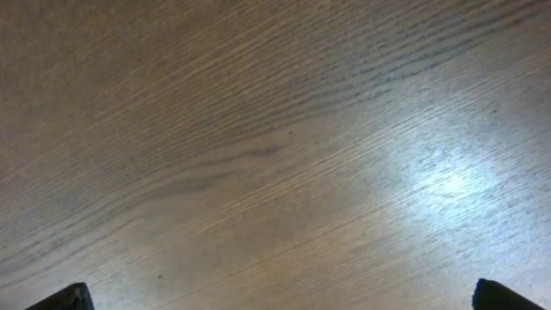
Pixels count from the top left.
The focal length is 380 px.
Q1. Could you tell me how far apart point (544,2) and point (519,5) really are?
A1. 1.5 cm

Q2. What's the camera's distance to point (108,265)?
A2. 26.7 cm

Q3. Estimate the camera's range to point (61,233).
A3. 25.4 cm

